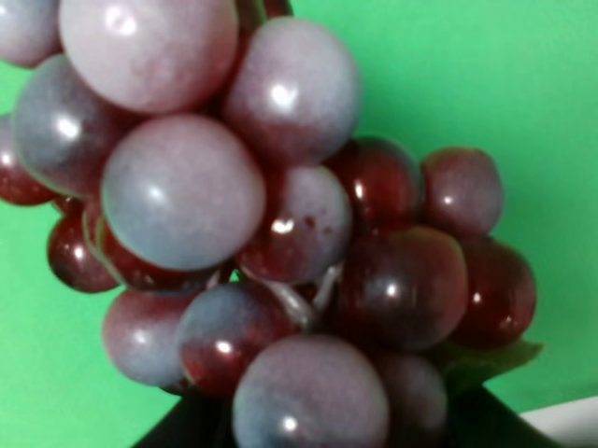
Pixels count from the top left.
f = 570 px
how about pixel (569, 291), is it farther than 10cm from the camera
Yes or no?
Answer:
Yes
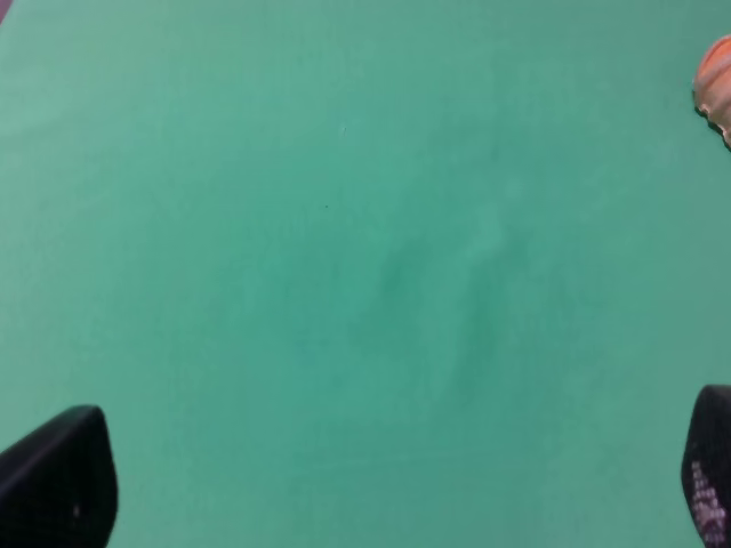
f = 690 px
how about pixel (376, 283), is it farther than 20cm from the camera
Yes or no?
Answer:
Yes
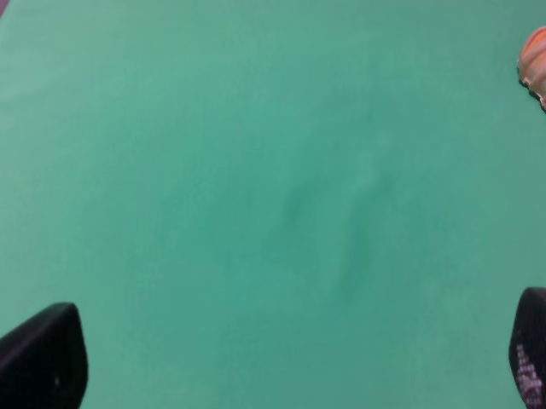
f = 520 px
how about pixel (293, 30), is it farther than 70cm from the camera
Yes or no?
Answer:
No
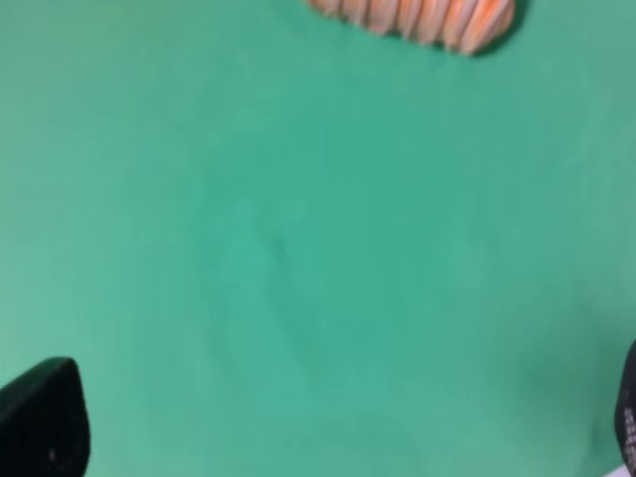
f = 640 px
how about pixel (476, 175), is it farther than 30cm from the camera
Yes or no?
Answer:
Yes
